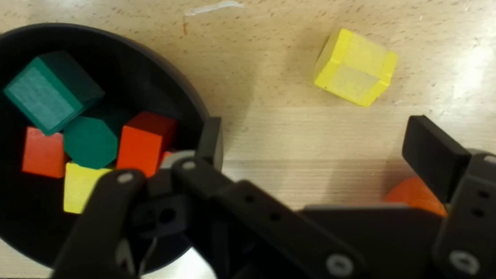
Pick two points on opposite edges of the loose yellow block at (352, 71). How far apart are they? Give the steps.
Physical size: about 3.9 cm
Edge pixels: (340, 97), (369, 40)
Size in pixels = sqrt((369 - 340)^2 + (97 - 40)^2) = 64 px
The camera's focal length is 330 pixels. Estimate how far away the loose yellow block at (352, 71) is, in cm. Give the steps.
Depth = focal length * physical size / size in pixels = 330 * 3.9 / 64 = 20.1 cm
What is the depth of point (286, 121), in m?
0.257
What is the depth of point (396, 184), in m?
0.269
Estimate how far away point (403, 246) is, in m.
0.081
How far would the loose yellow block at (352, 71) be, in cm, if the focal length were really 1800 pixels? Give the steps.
Depth = focal length * physical size / size in pixels = 1800 * 3.9 / 64 = 109.7 cm
